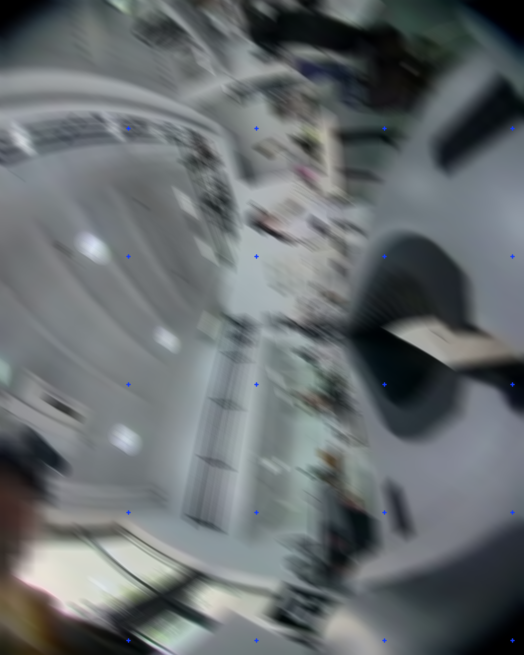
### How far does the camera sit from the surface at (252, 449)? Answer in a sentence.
It's roughly 3.2 meters from the lens.

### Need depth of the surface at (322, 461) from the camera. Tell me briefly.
5.7 meters or so.

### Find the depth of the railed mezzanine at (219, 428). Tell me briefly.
Maybe 3.9 meters.

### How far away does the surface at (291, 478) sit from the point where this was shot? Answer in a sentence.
I'd estimate 5.5 meters.

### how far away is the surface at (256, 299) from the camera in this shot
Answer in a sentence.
That's 5.2 meters.

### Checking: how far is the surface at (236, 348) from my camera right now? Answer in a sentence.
It's about 5.7 meters away.

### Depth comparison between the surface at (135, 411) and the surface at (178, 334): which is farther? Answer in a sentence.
My answer is the surface at (178, 334).

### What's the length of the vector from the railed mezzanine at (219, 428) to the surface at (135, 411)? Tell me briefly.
Somewhere around 2.7 meters.

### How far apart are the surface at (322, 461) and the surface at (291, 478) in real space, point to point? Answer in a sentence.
My estimate is 1.4 meters.

